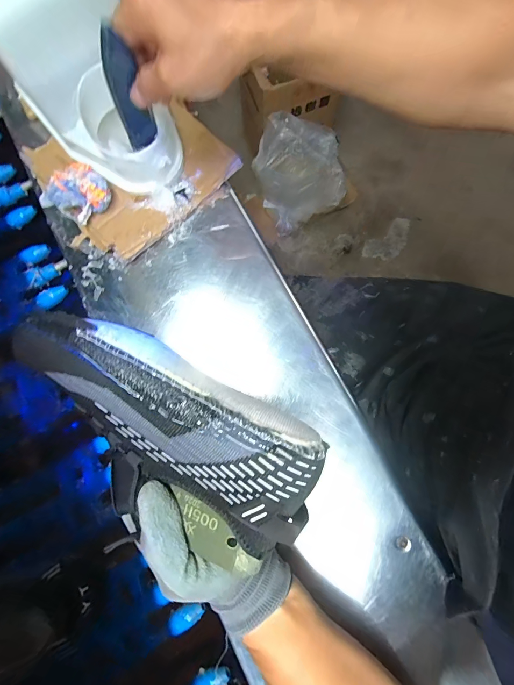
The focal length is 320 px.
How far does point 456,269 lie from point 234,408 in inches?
51.81

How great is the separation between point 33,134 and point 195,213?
0.265m

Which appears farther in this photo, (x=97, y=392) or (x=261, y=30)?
(x=261, y=30)

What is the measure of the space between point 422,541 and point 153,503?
0.288 metres

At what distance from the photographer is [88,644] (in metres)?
0.347

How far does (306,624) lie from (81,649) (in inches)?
10.24

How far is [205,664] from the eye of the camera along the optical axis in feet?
1.211

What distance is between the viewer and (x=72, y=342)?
209 millimetres

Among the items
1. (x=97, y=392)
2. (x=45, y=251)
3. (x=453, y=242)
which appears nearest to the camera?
(x=97, y=392)

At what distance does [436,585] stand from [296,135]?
3.131ft

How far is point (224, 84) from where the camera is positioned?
0.867 ft

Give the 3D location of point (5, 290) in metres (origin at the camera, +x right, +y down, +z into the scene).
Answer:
(-0.339, -0.070, 0.435)

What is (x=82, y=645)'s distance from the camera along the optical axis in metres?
0.344

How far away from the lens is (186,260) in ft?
1.330

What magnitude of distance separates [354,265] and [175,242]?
0.878 meters

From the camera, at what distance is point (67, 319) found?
23.3cm

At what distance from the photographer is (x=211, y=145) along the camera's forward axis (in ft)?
1.374

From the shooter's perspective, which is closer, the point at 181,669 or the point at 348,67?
the point at 348,67

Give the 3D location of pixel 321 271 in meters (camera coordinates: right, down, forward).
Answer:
(0.227, -0.250, 1.133)

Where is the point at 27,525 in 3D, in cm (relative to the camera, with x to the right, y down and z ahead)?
(-25.8, 20.5, 36.3)

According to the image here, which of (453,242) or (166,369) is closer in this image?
(166,369)

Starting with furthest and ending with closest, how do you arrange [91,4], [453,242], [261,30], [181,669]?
[453,242], [181,669], [91,4], [261,30]

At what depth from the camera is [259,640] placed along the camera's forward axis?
24.6 cm
